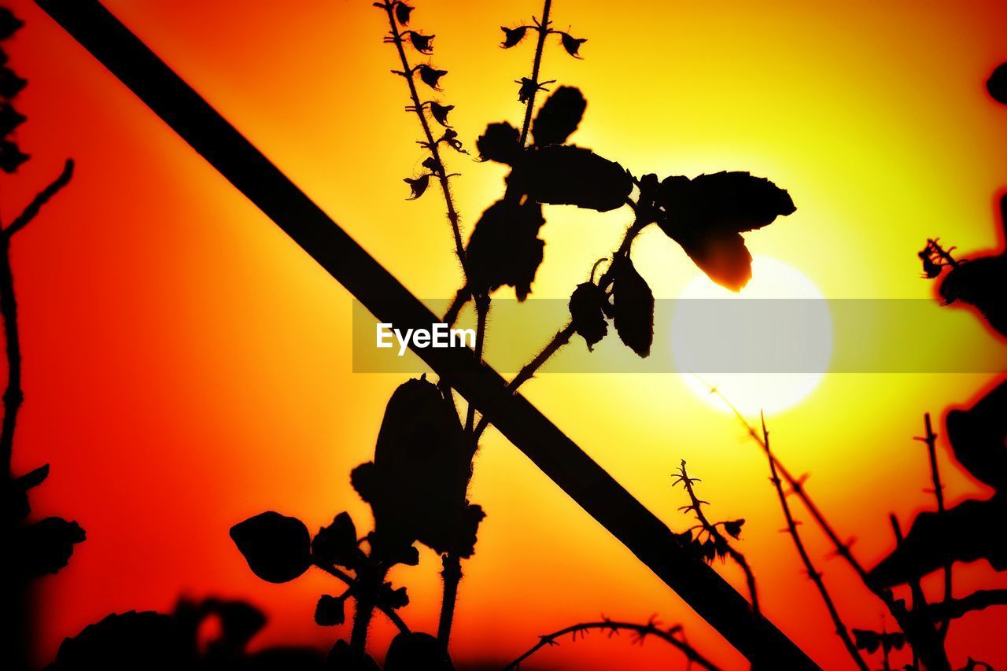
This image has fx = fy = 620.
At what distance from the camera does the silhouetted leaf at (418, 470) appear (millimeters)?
137 mm

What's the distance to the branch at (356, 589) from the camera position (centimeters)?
14.4 cm

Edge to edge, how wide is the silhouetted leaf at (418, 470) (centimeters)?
2.1 cm

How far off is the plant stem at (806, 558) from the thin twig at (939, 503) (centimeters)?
3.4 cm

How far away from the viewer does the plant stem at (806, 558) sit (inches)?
5.8 in

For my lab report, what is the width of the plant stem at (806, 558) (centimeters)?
0.2 cm

